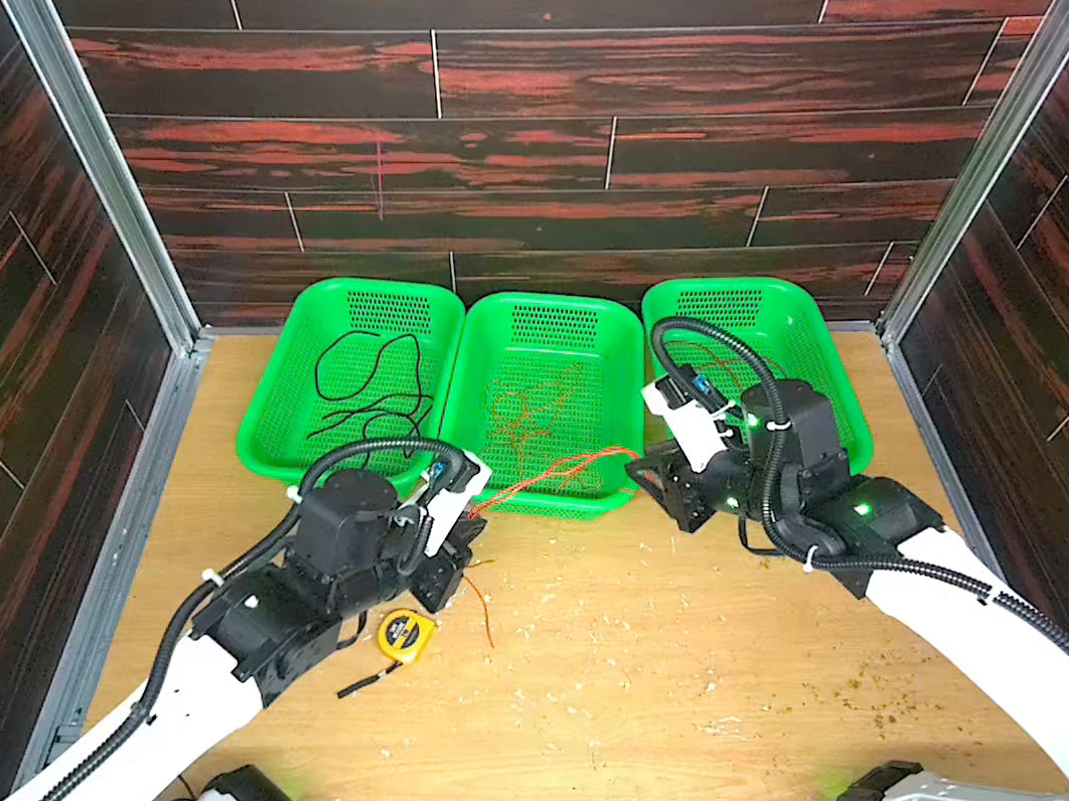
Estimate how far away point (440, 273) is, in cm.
115.6
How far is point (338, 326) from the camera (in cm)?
119.3
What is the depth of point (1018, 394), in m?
0.96
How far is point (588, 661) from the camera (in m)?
0.89
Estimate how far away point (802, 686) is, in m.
0.87
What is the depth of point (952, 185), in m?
1.04
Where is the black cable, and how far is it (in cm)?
(370, 408), 112.0 cm
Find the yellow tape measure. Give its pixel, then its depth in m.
(405, 635), 0.885 m
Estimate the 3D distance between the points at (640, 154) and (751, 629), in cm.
62.8
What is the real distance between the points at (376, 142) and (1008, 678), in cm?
87.0
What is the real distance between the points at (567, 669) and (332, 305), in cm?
65.0
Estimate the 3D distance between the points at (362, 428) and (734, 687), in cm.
60.7
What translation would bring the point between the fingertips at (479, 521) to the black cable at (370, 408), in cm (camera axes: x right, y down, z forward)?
-17.8, -11.3, 37.6
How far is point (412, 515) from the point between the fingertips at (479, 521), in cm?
10.1
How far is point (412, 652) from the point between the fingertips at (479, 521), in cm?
23.8
